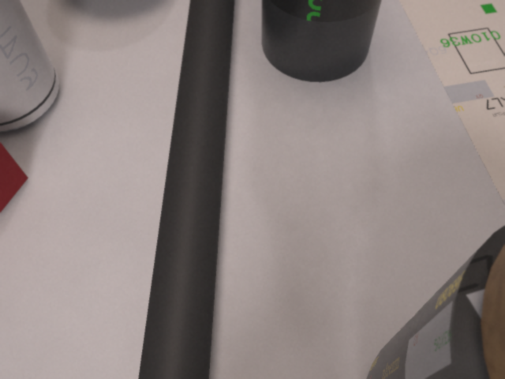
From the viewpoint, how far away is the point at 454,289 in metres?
0.101

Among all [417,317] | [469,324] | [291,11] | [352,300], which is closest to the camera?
[469,324]

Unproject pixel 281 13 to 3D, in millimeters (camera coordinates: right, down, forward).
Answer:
(14, -83, 231)

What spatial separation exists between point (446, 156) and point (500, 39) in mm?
91

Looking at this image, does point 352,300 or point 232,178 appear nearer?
point 352,300

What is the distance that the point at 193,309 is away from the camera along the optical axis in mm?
175

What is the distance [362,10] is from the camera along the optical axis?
0.736 ft

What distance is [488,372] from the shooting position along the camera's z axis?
83 millimetres

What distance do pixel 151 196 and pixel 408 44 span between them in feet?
0.537

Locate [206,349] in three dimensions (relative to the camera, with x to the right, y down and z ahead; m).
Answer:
(-0.016, 0.056, 0.173)

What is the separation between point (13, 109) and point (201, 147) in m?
0.096

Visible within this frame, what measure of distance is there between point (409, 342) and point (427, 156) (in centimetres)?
12.9

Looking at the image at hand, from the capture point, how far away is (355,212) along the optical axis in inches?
8.66

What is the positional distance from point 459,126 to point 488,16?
0.279 ft

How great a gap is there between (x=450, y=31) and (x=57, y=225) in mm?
232

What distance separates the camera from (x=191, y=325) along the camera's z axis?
172 mm

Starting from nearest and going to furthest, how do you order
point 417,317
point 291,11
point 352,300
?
point 417,317
point 352,300
point 291,11

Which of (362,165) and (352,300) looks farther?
(362,165)

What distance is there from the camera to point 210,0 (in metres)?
0.255

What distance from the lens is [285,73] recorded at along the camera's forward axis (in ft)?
0.858

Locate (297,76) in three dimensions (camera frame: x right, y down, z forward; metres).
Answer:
(0.024, -0.059, 0.259)

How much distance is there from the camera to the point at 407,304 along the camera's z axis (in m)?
0.199
